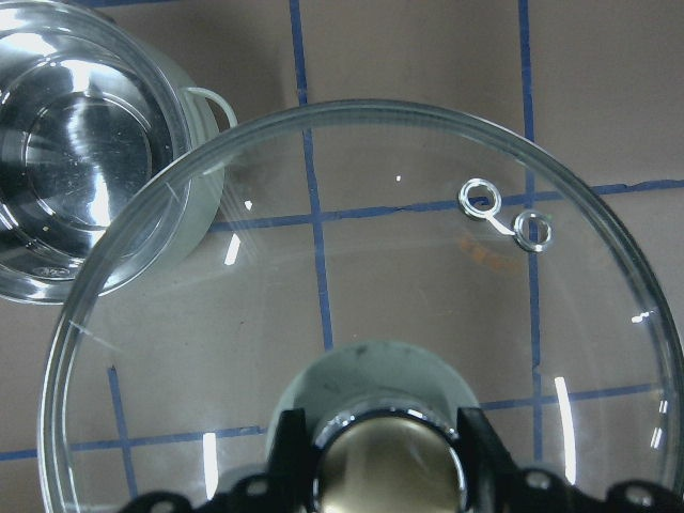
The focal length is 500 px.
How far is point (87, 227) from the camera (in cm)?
49.3
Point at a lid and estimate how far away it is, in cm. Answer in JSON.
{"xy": [409, 223], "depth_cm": 52.8}
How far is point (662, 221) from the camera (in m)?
0.552
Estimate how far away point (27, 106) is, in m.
0.466
